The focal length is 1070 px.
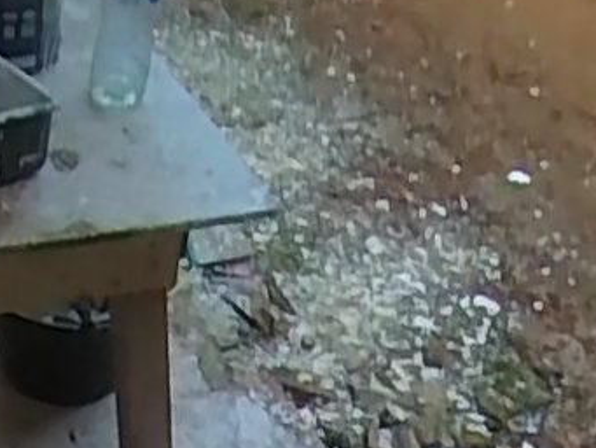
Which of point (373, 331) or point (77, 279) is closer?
point (77, 279)

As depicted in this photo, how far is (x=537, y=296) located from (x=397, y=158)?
0.540m

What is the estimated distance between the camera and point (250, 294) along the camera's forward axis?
2008 millimetres

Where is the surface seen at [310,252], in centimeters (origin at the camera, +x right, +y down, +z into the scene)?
(2.3, 5.8, 216.2)

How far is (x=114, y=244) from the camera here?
3.418ft

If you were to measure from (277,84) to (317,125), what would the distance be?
21.5 cm

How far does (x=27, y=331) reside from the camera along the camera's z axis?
4.588 ft

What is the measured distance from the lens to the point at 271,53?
287.9 cm

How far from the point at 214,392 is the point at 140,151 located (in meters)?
0.538

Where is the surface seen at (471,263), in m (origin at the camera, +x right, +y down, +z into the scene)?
(0.338, 0.079, 2.162)

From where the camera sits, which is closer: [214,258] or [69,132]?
[69,132]

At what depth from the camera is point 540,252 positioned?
88.77 inches

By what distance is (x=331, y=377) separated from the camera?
1.851 metres

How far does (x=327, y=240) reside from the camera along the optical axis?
2.183 meters

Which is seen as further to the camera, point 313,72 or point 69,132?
point 313,72

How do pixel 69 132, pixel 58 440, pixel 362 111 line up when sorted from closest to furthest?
pixel 69 132
pixel 58 440
pixel 362 111

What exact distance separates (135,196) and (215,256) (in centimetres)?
95.9

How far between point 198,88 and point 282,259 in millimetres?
770

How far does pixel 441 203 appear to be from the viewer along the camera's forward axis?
92.57 inches

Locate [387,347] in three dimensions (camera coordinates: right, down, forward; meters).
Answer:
(0.159, 0.223, 1.952)

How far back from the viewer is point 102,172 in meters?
1.120

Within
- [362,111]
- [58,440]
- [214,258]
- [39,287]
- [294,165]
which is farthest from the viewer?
[362,111]

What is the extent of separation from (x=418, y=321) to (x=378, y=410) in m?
0.268
